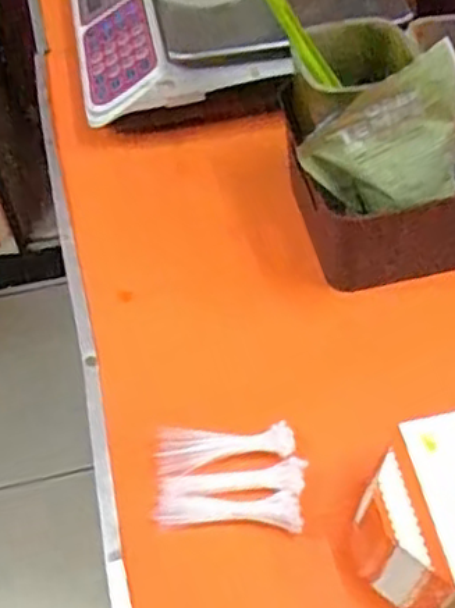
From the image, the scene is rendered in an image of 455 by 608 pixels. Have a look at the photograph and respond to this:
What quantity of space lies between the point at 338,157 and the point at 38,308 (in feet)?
3.666

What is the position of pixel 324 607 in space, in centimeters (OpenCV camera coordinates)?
(6.5, 20.2, 60.1)

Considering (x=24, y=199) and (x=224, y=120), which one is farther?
(x=24, y=199)

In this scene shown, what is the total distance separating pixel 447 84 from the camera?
0.596m

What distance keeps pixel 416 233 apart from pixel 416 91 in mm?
142

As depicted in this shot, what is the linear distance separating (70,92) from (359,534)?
1.594ft

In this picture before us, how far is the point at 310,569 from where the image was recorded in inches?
24.17

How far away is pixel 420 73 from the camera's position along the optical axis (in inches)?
22.92

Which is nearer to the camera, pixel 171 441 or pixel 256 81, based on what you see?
pixel 171 441

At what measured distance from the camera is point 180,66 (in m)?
0.756

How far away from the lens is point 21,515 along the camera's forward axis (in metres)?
1.443

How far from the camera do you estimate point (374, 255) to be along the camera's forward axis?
708 mm

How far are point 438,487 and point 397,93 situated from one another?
264 mm

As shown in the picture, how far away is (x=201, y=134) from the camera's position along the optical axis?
81.3 centimetres

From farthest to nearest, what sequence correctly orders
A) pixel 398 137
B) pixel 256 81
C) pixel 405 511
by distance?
pixel 256 81 → pixel 398 137 → pixel 405 511

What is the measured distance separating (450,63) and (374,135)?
0.237 ft

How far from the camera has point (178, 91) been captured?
0.772 metres

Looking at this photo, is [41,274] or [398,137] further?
[41,274]

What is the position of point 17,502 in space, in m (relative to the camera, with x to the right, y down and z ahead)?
(-0.345, 0.324, 1.450)

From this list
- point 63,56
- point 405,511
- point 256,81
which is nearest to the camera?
point 405,511

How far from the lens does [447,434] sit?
0.569 metres

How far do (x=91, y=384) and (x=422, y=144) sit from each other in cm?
31.8

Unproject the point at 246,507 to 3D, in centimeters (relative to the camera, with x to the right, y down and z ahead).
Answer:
(1.4, 14.0, 61.7)
